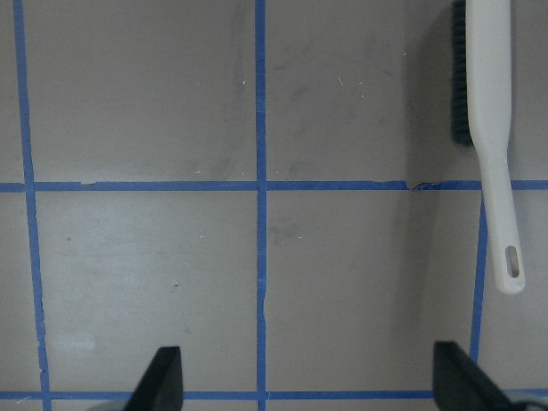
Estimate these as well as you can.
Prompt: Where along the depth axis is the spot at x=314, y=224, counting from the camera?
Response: 17.4 in

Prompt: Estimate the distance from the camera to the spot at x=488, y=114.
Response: 14.7 in

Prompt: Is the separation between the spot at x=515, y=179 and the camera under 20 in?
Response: yes

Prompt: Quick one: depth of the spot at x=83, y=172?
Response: 17.0 in

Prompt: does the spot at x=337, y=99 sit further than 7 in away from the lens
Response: yes

